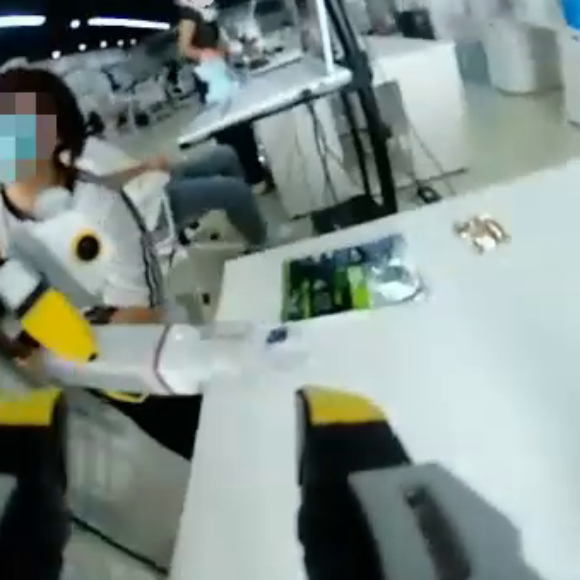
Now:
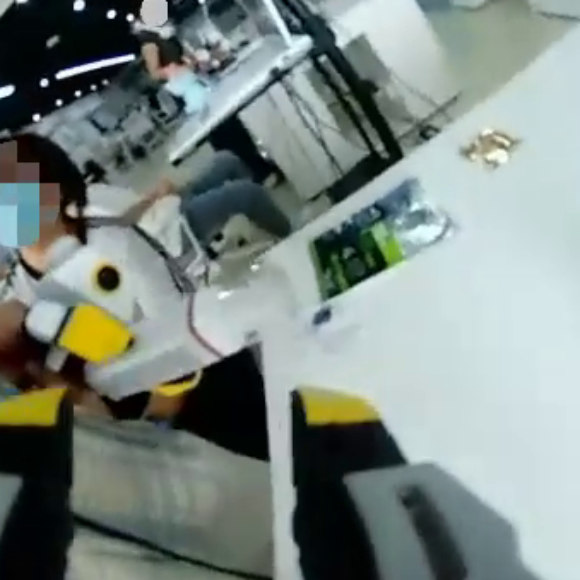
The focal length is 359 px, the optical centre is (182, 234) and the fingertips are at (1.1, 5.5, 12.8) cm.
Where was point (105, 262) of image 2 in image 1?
[88, 229]
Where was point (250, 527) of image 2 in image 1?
[160, 517]
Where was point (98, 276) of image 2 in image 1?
[79, 244]
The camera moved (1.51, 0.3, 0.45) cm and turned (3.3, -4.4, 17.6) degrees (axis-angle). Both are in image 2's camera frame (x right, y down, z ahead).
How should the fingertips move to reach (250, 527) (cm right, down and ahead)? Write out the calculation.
Same point in image 1: (160, 517)
Lens distortion: too large to triangulate
Depth by eye: about 19.4 cm
Right of the camera: about 5.0 cm
Down from the camera: about 21.6 cm
Offset = (right, down, depth) - fingertips = (5.0, 21.6, 19.4) - (1.1, 5.5, 12.8) = (3.9, 16.1, 6.6) cm
Would closing now pinch that exact spot? no
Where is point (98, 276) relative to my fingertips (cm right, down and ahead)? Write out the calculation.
Same point in image 1: (79, 244)
Lens distortion: small
With the camera's turn undone = (79, 244) rotated by (-3.3, 4.4, -17.6) degrees = (118, 290)
Shift in x = 118 - 98 = 20 px
Pixels from centre = 118 - 182 = -64 px
Depth = (focal length * move right - pixels from centre * move ahead) / shift = (359 * 1.51 - (-64) * 0.45) / 20 = (542.09 - (-28.8)) / 20 = 570.89 / 20 = 28.5 cm
Right of the camera = (x - centre x) * depth / focal length = (98 - 182) * 28.5 / 359 = -6.7 cm
Down from the camera = (y - centre y) * depth / focal length = (276 - 234) * 28.5 / 359 = 3.3 cm
Offset = (right, down, depth) - fingertips = (-6.7, 3.3, 28.5) - (1.1, 5.5, 12.8) = (-7.8, -2.2, 15.7) cm
Would closing now pinch that exact spot? no
